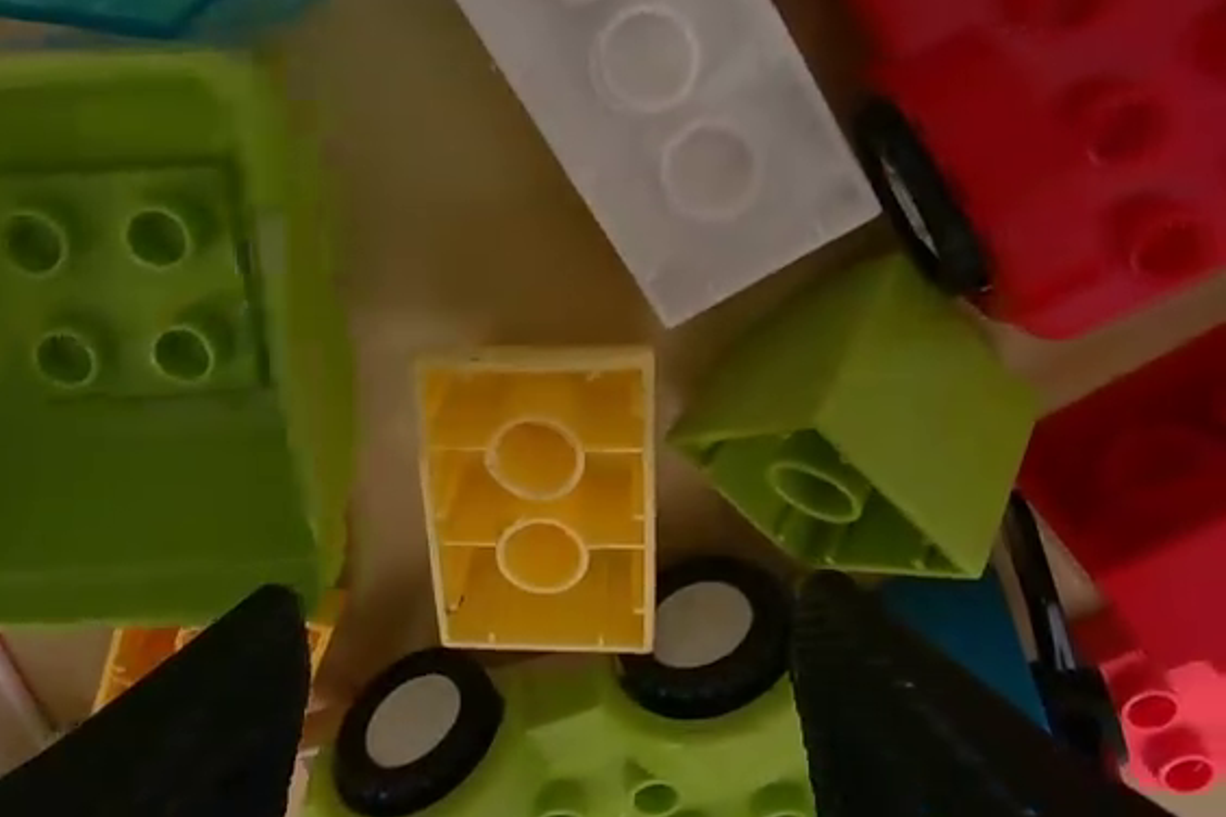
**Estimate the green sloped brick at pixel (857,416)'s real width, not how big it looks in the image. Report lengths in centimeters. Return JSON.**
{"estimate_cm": 4.3}

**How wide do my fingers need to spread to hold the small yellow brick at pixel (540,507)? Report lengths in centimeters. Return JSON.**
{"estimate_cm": 3.2}

